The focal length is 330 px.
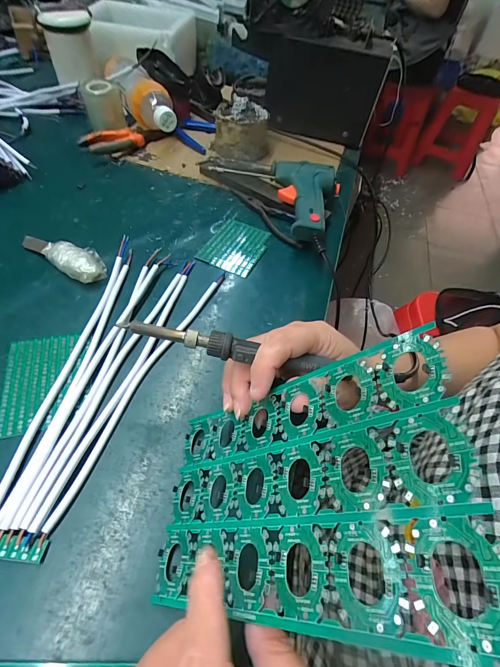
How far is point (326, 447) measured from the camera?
171 millimetres

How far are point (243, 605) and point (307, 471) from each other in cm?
7.1

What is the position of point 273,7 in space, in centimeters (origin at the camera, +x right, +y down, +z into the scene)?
(3.5, -49.0, 50.3)

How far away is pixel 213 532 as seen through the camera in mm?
201

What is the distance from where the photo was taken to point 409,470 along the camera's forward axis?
0.135 metres

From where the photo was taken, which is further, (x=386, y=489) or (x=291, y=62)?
(x=291, y=62)

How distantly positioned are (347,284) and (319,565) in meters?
1.404

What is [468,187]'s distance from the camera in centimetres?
235.0

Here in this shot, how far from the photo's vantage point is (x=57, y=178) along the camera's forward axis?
48.0 cm

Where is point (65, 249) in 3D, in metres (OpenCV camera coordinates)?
(-0.202, -0.092, 0.365)

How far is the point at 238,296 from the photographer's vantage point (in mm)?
375

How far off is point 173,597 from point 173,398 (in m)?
0.140

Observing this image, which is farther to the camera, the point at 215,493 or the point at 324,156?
the point at 324,156

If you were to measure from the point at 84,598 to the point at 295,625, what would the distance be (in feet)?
0.482

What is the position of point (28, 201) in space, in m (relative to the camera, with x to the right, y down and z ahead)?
(-0.297, -0.178, 0.448)

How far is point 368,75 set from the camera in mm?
692

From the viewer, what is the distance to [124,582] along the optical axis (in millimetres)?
214

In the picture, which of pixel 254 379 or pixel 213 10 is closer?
pixel 254 379

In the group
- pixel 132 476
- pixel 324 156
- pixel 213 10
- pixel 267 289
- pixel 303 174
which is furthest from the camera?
pixel 213 10

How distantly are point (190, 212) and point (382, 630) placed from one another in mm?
461

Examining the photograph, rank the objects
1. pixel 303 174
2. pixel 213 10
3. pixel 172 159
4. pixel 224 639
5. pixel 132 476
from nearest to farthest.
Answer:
pixel 224 639 < pixel 132 476 < pixel 303 174 < pixel 172 159 < pixel 213 10

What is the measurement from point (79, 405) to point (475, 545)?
28.0 centimetres

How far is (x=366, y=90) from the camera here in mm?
758
